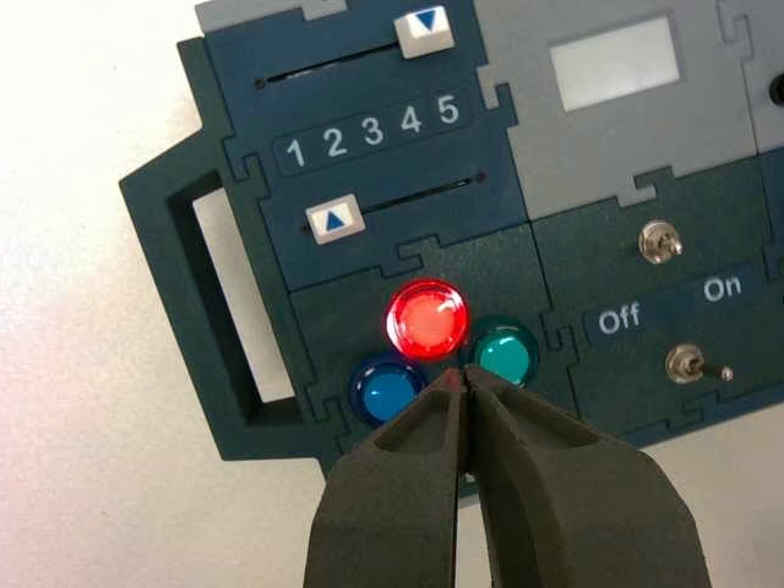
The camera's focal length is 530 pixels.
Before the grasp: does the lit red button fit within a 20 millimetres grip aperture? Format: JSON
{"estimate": false}
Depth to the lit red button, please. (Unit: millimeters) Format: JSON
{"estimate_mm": 206}
